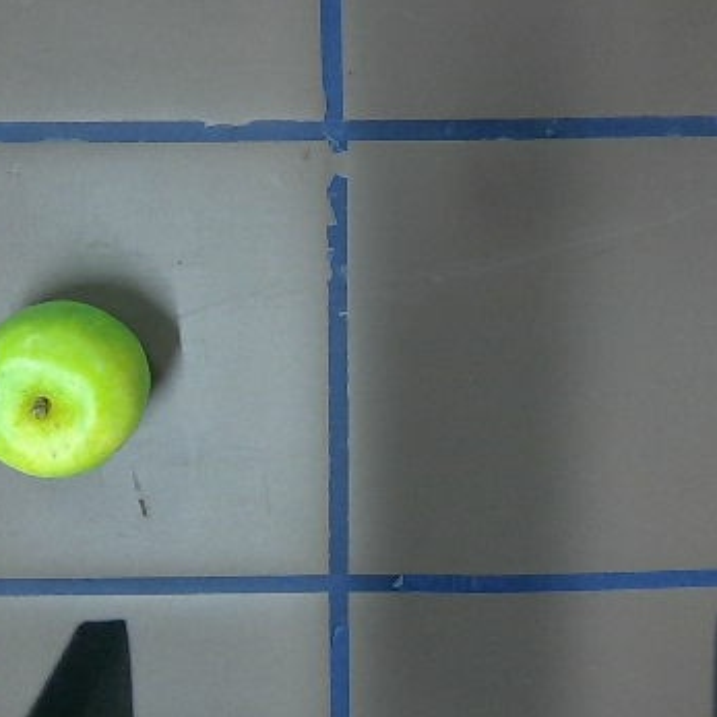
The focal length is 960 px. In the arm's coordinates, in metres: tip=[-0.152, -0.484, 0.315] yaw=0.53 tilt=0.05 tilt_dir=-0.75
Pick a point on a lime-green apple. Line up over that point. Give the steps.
Lime-green apple: pixel (54, 397)
Going straight down, the gripper lands at: (362, 306)
Gap right in the image ≈ -0.138 m
Gap up in the image ≈ -0.027 m
Image right, in the arm's axes = (cos(yaw), sin(yaw)) = (cos(0.53), sin(0.53)) = (0.863, 0.506)
Image up, in the arm's axes = (-sin(yaw), cos(yaw)) = (-0.506, 0.863)
Move = gap right * image right + gap up * image up = -0.138 * (0.863, 0.506) + (-0.027) * (-0.506, 0.863) = (-0.105, -0.093) m
Goal = tip + move = (-0.152, -0.484) + (-0.105, -0.093) = (-0.257, -0.577) m
Distance to move = sqrt((-0.105)^2 + (-0.093)^2) = 0.140 m
Lined up already (within 0.02 m)? 0.140 >= 0.02, so no
